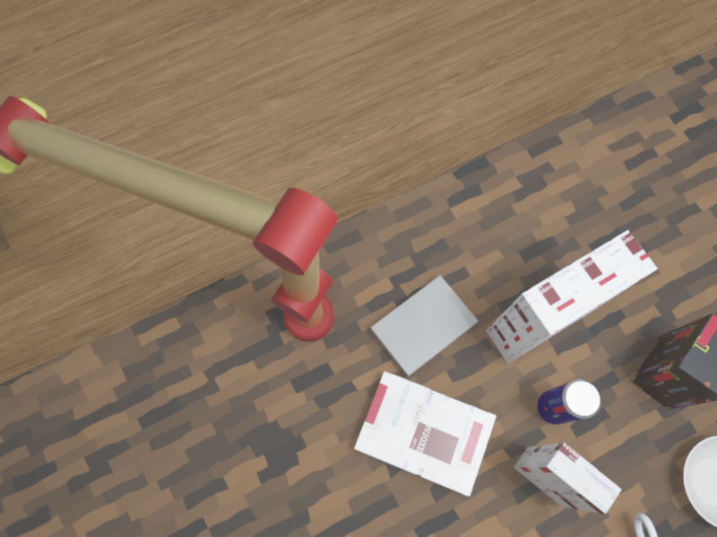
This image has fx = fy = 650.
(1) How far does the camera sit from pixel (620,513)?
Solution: 96 cm
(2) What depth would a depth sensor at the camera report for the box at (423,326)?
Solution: 102 cm
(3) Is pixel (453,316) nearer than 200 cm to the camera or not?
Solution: yes
